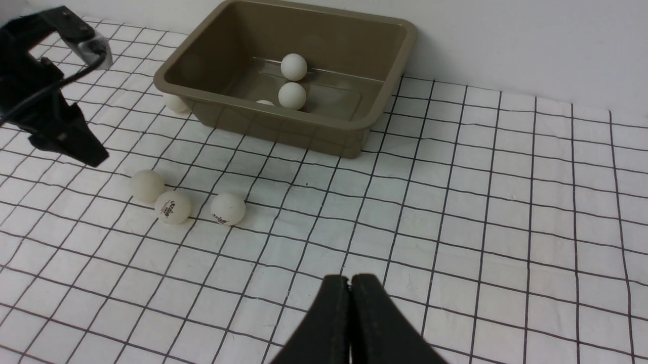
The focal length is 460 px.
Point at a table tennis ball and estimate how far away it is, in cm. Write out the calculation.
Pixel: (291, 91)
Edges: (278, 92), (305, 98)
Apparent span = √((305 - 278)² + (98 - 92)²) = 28 px
Real span ≈ 4.0 cm
Distance = focal length × real span / apparent span = 460 × 4.0 / 28 = 65.7 cm
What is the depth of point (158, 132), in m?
0.662
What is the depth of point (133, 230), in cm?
55.3
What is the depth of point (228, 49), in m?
0.715
